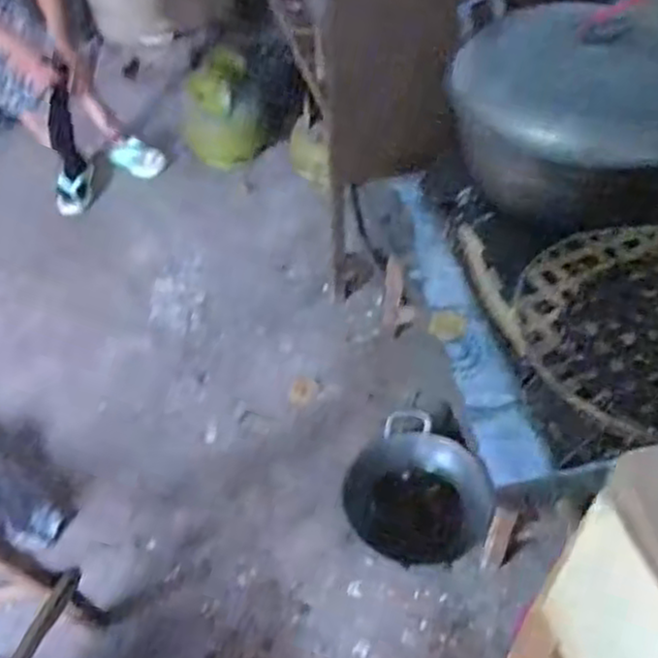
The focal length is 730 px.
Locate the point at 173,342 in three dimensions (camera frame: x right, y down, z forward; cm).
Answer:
(-40.9, 3.7, 195.4)

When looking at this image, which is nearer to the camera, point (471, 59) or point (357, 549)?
point (471, 59)

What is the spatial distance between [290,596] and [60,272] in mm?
1214

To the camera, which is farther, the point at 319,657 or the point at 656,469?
the point at 319,657

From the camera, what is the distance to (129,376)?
1921 millimetres

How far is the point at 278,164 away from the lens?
246.7 cm

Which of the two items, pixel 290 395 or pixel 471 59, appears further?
pixel 290 395

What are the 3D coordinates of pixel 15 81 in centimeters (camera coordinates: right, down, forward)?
(-85.7, -67.6, 208.0)

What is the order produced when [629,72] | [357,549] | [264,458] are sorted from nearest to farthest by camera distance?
1. [629,72]
2. [357,549]
3. [264,458]

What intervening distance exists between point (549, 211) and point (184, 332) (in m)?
1.097

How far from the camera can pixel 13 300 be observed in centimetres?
206.3

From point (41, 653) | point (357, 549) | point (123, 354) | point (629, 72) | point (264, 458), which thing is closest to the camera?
point (629, 72)

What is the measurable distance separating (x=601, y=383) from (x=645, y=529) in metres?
0.527

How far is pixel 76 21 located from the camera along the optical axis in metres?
2.020

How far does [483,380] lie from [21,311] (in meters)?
1.379

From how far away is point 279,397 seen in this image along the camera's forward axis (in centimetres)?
181.6

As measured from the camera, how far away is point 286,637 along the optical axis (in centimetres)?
144.0

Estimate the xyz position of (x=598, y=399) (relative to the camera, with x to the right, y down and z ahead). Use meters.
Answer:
(0.393, 0.103, 1.049)

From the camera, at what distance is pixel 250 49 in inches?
92.65

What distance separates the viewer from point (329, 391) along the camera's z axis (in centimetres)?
186.0

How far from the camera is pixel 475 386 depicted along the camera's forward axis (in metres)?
1.252

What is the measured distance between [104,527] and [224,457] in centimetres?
30.1

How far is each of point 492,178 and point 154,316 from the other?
1.140 meters
